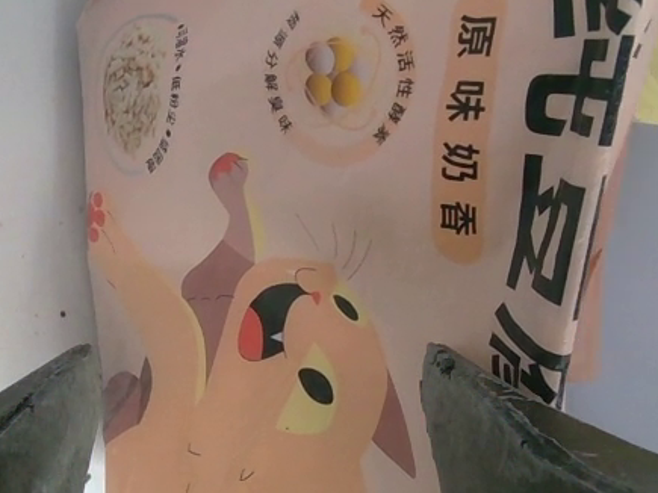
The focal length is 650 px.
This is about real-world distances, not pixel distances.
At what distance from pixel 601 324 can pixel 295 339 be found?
0.654 meters

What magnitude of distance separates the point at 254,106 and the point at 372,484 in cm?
10.4

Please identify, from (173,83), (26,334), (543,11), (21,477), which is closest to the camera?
(21,477)

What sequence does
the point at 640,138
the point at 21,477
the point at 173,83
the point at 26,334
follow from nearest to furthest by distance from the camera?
the point at 21,477, the point at 173,83, the point at 26,334, the point at 640,138

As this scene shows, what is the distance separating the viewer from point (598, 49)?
0.117 meters

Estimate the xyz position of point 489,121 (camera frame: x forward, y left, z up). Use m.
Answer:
(0.134, -0.031, 0.025)

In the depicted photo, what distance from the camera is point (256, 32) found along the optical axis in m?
0.173

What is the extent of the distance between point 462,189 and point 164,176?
9.9cm

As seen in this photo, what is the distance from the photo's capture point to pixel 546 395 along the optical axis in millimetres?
126

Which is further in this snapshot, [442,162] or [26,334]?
[26,334]

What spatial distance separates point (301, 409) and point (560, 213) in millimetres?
89

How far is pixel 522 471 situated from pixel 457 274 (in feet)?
0.184

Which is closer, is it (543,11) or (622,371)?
(543,11)

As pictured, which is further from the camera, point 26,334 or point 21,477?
point 26,334

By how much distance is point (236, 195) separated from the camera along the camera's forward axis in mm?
182

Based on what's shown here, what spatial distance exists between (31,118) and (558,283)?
0.629 feet

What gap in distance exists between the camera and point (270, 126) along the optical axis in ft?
0.566

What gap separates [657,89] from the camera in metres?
0.512

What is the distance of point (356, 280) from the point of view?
0.531ft

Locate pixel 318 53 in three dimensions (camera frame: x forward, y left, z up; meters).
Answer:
(0.161, 0.003, 0.047)

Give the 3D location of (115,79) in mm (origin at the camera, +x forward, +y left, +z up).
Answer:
(212, 71, 55)

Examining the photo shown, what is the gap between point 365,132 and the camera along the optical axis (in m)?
0.155

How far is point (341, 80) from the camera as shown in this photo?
0.517ft
